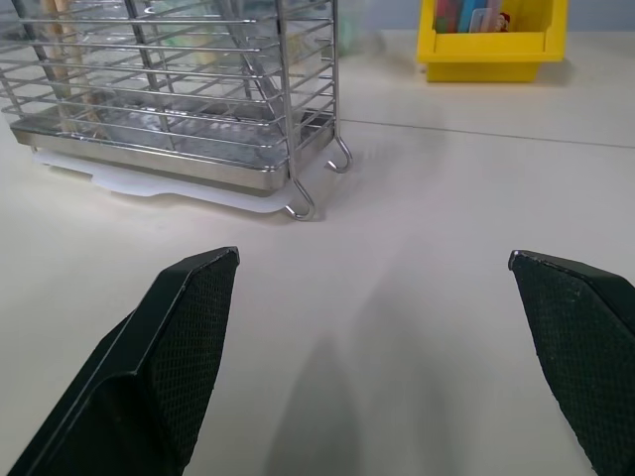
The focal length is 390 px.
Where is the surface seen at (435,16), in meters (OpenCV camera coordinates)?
(0.112, -0.205, 0.352)

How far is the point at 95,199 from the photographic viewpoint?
0.233 metres

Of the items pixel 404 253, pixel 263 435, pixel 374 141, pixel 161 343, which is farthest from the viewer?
pixel 374 141

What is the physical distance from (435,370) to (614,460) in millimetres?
60

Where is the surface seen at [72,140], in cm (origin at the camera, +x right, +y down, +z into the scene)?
(-15.0, -6.2, 24.0)

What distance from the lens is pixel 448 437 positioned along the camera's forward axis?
0.347ft

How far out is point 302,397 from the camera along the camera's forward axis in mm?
118

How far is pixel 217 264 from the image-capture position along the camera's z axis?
8.8 centimetres

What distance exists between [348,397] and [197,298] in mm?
65

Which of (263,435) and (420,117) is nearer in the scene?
(263,435)

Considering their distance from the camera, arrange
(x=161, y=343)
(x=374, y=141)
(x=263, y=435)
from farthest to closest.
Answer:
(x=374, y=141) → (x=263, y=435) → (x=161, y=343)

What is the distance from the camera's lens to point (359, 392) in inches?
4.69

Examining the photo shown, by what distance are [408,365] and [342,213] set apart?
0.094 m

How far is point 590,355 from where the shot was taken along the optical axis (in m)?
0.070

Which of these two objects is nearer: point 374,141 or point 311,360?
point 311,360

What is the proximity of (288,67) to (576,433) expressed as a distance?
0.565ft

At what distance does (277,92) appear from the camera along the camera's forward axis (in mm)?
186

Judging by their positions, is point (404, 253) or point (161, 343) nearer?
point (161, 343)

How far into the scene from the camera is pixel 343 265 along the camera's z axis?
0.169 meters

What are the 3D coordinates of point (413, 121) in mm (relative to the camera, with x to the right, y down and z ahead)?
(76, -90, 295)

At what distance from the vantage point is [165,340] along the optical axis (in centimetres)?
6.3

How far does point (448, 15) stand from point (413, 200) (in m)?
0.260

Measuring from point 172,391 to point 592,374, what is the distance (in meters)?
0.075
